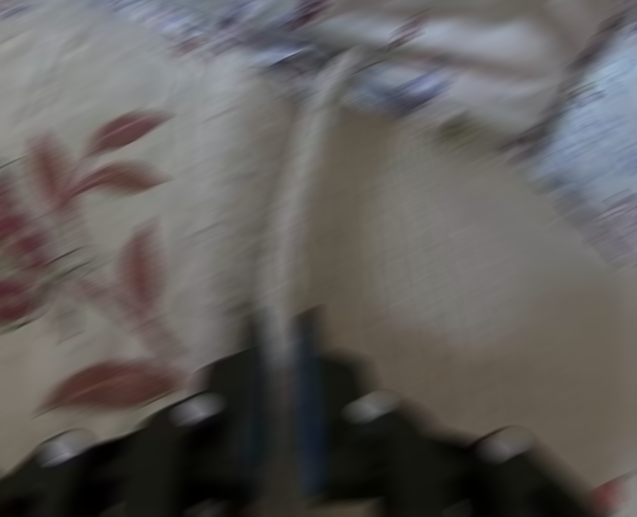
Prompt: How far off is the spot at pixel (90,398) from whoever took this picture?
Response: 10.8 cm

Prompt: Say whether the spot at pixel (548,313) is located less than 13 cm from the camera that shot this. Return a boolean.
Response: false

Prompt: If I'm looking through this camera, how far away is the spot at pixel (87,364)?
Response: 11.2 cm

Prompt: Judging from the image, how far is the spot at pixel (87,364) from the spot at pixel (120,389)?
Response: 1.2 cm

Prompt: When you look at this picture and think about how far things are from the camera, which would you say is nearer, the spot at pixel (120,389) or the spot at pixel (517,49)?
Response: the spot at pixel (120,389)

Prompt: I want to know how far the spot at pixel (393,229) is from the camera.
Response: 19.8 cm

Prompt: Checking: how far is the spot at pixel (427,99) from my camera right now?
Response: 24.4 cm

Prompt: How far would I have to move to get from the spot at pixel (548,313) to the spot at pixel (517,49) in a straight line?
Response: 16.7 cm

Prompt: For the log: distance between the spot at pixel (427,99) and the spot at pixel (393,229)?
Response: 9.9 cm

